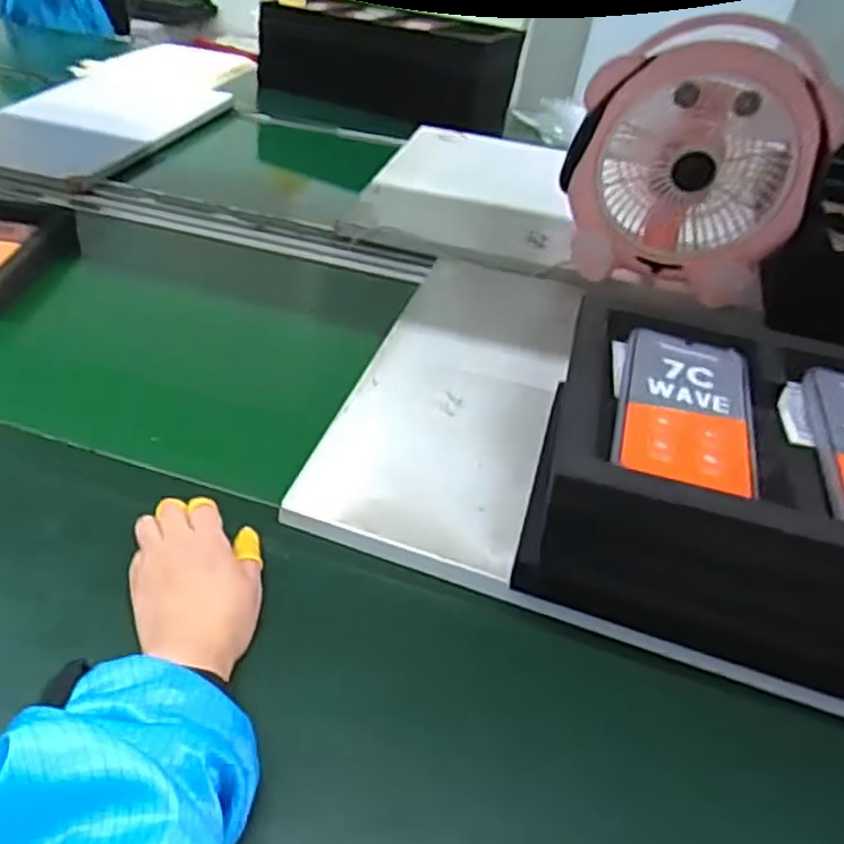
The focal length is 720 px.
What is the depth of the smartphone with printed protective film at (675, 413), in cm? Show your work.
Endpoints: (633, 330), (754, 497)
True span: about 13.1 cm
Span in the image = sqrt((754 - 633)^2 + (497 - 330)^2) = 206 px
Distance = focal length * true span / span in the image = 720 * 13.1 / 206 = 45.8 cm
